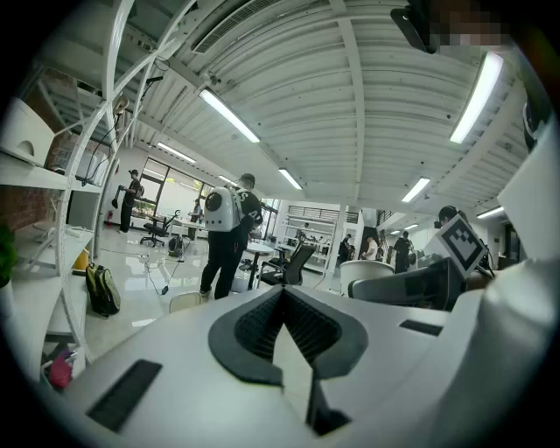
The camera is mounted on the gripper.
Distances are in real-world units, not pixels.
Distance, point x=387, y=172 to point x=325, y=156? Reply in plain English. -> I get 1.51 m.
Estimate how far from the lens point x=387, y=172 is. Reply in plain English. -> I'd say 2.45 m.
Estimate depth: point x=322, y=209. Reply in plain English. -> About 4.66 m.
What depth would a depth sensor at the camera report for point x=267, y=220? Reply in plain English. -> Close to 4.80 m.
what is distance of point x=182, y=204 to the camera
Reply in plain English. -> 4.46 m, roughly.
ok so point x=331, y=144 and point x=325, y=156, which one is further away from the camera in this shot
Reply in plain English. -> Point x=325, y=156 is further away.
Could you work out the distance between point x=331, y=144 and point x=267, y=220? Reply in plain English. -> Best guess: 3.26 m.
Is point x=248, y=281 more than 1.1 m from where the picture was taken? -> yes
